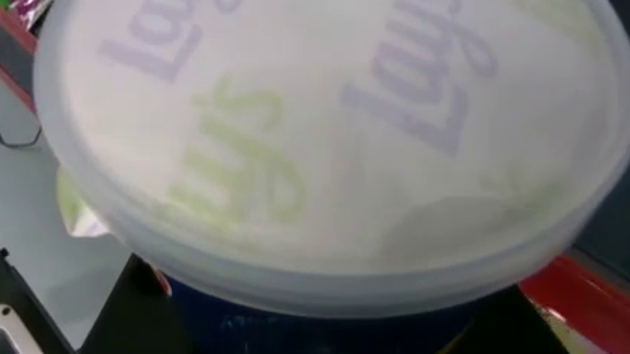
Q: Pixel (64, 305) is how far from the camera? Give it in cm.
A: Its depth is about 118.3cm.
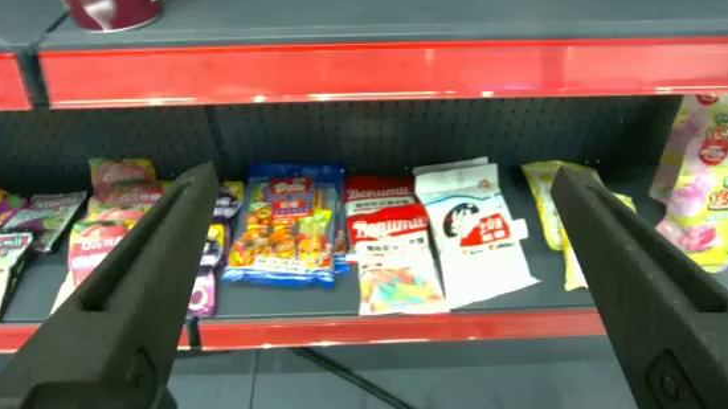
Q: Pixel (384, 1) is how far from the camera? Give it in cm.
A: Its depth is about 35.9cm.
